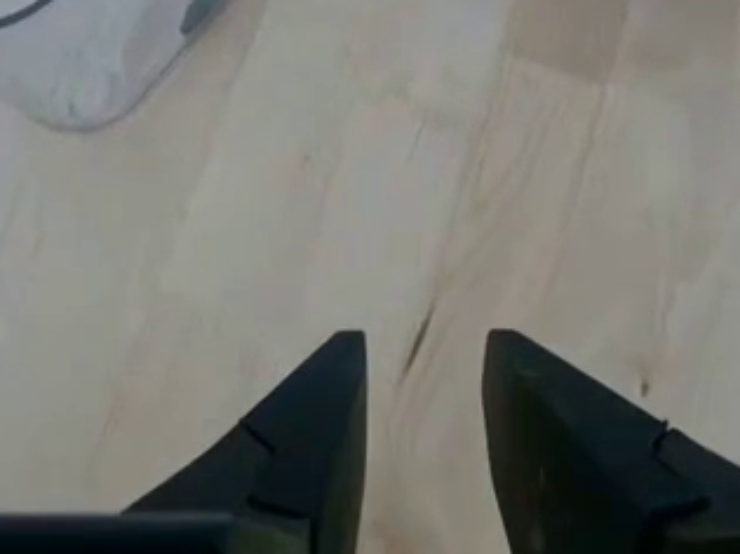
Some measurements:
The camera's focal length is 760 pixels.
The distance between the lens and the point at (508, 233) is 29.6 centimetres.
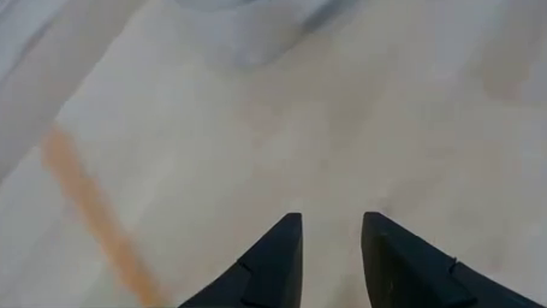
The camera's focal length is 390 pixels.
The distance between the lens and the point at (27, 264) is 26.8 centimetres.
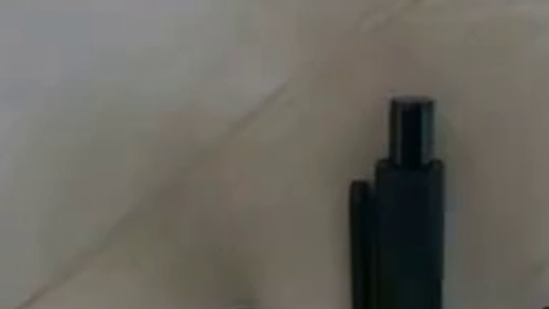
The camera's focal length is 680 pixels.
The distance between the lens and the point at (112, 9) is 10.0 centimetres.
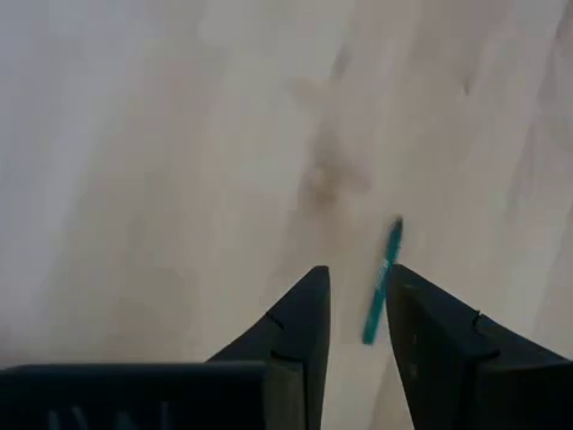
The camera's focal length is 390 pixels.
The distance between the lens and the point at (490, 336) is 6.2 centimetres.
